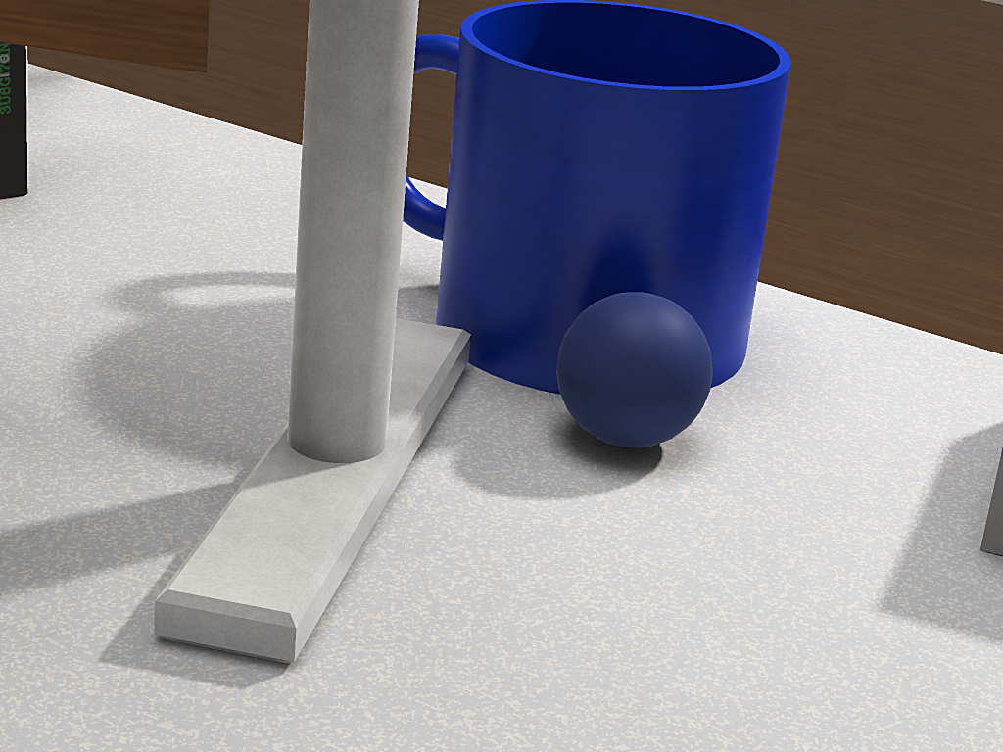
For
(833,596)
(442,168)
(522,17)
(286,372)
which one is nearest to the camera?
(833,596)

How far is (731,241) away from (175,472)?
0.161 metres

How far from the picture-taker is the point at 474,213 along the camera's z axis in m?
0.528

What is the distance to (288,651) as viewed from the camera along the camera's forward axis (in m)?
0.395

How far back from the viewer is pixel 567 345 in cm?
49.2

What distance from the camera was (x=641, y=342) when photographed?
48.1 centimetres

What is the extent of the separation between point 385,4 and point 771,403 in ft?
0.594

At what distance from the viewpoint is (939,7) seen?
4828 mm

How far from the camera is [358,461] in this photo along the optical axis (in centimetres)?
45.7

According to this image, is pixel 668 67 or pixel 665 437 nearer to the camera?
pixel 665 437

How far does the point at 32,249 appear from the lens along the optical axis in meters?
0.591

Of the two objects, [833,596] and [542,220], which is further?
[542,220]

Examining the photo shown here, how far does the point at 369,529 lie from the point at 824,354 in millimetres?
181

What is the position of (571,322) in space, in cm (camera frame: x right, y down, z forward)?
(1.9, -1.4, 52.1)

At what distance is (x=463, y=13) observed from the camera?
4342 millimetres

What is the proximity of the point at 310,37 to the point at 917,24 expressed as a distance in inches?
173.35

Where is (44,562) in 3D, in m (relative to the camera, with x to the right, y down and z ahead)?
(-0.100, 0.041, 0.426)
